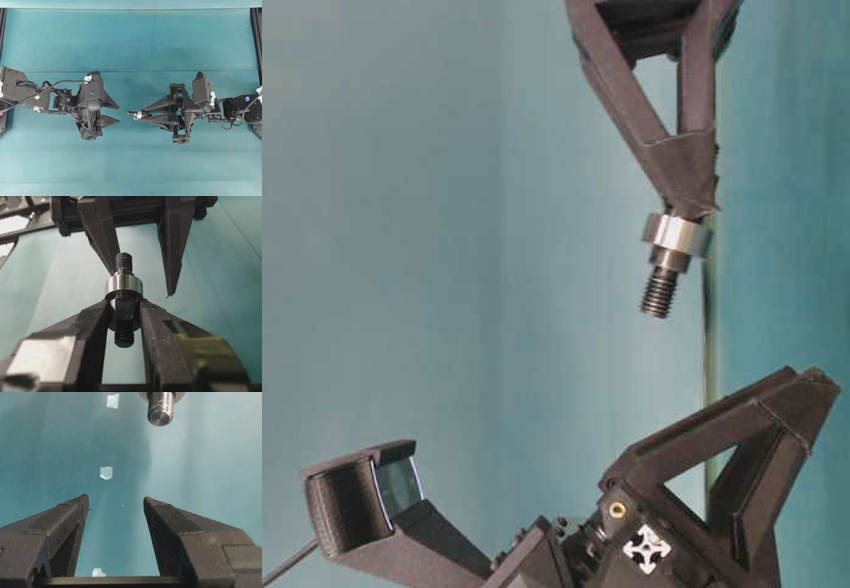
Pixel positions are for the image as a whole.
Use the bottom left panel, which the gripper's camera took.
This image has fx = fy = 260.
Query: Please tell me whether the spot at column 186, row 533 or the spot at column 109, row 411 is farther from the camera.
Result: The spot at column 109, row 411, it's more distant.
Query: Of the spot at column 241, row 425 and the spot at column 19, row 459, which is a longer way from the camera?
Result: The spot at column 241, row 425 is farther.
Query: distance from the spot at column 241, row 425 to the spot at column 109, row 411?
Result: Approximately 5.8 in.
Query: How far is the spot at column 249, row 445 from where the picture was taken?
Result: Somewhere near 11.2 in.
